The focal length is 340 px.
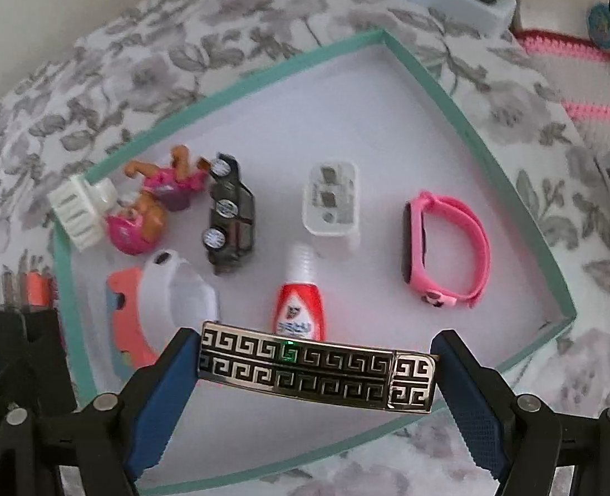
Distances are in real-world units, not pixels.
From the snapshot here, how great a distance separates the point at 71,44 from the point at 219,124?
375 mm

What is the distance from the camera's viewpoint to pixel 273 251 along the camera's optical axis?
20.5 centimetres

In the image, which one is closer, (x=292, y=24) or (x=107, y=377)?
(x=107, y=377)

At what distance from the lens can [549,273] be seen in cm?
15.2

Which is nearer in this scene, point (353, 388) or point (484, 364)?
point (353, 388)

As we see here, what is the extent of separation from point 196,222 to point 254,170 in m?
0.052

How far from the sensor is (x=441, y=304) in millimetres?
169

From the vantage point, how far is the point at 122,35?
1.055 feet

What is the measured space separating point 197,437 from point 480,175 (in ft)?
0.780

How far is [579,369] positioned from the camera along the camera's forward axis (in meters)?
0.150

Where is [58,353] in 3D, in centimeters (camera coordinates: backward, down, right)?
(-10.5, 4.2, -9.7)

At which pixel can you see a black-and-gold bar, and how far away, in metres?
[316,373], 0.104 metres

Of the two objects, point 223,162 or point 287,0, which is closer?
point 223,162

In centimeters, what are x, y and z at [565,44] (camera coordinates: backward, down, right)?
(-22.0, -20.1, 25.9)

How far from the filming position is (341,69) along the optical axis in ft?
0.751

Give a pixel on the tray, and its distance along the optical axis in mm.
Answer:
[410,124], 212 mm

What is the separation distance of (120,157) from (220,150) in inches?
3.11

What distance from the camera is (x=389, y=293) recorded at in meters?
0.186

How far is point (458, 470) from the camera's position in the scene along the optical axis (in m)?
0.150
